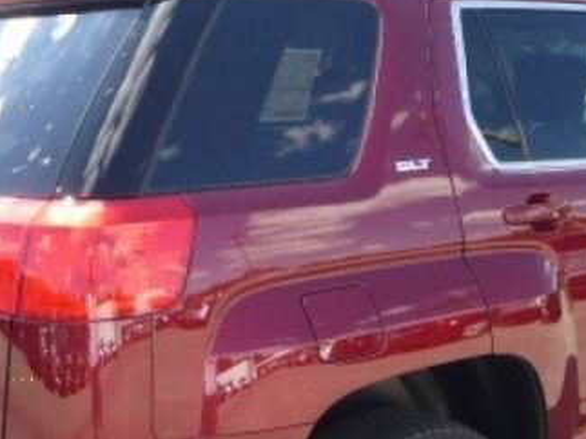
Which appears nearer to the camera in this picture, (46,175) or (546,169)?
(46,175)

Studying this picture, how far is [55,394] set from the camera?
206 cm

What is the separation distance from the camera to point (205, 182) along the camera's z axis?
2.22m

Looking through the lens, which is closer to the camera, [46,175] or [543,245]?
[46,175]

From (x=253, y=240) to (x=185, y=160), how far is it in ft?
0.70

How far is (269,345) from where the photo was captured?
2.20m

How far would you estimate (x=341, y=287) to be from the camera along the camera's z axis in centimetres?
232

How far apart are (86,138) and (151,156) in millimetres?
141

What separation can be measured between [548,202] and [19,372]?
1452 mm

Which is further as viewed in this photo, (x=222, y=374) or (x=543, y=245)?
(x=543, y=245)

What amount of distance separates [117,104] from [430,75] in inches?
33.5

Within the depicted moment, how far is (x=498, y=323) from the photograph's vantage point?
260cm

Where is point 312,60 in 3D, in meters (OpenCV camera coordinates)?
(0.05, -0.37, 2.48)

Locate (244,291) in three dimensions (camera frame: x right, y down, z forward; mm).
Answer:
(-100, 150, 2182)

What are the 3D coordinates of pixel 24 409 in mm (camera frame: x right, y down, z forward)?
(-530, 377, 2101)

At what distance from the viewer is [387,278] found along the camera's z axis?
7.88 feet

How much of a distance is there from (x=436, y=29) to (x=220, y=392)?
114cm

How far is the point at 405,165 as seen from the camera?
8.30 feet

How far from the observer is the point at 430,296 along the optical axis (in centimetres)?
246

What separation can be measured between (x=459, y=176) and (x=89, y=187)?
962 mm

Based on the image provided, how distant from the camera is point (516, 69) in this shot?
9.54 ft
